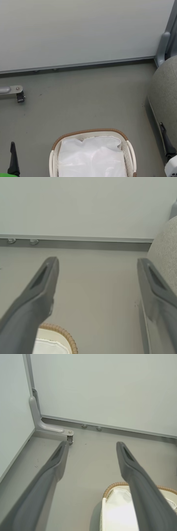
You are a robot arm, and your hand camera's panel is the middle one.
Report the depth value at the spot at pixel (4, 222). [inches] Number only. 29.7
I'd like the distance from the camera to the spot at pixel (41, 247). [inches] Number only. 33.5
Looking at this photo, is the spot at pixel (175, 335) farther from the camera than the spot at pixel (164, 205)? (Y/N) N
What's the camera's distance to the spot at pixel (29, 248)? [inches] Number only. 33.5
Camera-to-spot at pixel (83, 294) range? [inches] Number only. 26.1
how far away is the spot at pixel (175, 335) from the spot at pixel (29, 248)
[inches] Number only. 33.0
